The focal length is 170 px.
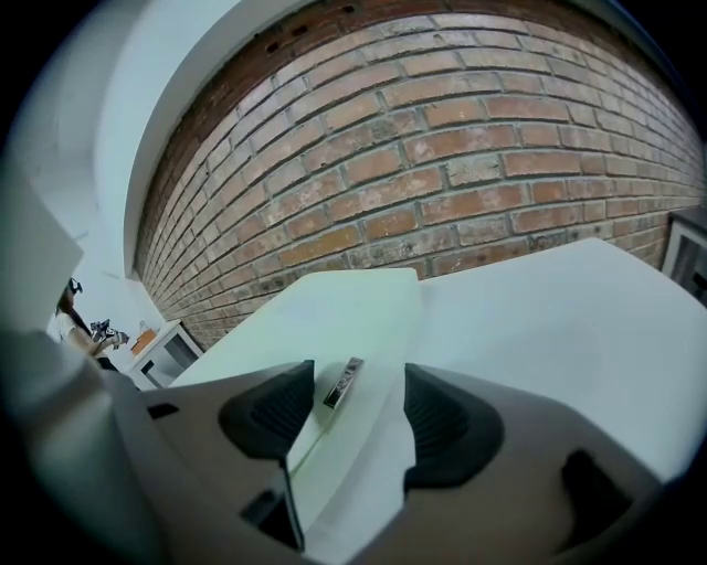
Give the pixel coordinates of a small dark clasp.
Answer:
(340,383)

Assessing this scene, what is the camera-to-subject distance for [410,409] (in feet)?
0.26

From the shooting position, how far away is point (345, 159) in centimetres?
28.6

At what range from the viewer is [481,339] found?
16.2 centimetres

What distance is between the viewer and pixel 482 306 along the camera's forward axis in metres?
0.20

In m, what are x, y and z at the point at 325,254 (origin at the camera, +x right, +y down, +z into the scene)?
(-0.076, -0.070, 0.398)

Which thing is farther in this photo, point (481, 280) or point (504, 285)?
point (481, 280)

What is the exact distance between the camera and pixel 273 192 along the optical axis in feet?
1.14

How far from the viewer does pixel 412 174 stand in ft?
0.90

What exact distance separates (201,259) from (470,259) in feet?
2.97

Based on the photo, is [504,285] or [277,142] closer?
[504,285]

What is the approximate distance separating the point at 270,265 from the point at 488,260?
0.57m

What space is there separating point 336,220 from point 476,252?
315 millimetres

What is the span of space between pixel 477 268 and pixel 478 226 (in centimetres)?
10.2

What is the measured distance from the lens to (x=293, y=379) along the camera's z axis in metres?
0.07

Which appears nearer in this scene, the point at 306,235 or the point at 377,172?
the point at 377,172

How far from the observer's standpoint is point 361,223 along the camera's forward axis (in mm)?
344

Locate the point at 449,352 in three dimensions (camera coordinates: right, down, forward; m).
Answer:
(0.103, 0.078, 0.165)
